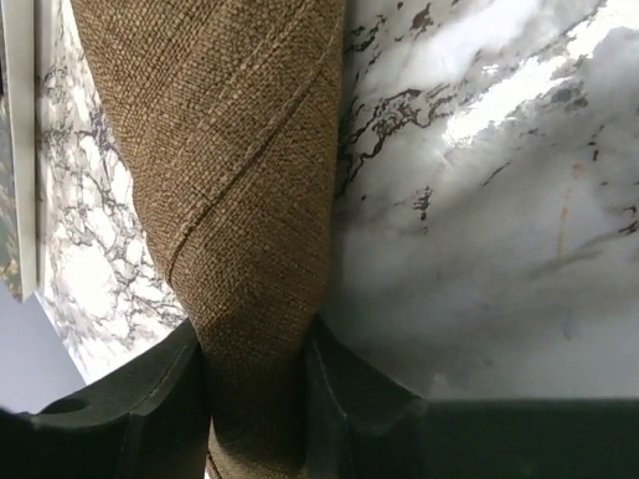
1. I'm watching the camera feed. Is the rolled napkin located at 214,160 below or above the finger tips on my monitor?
above
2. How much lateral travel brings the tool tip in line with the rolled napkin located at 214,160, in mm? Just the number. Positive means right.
-6
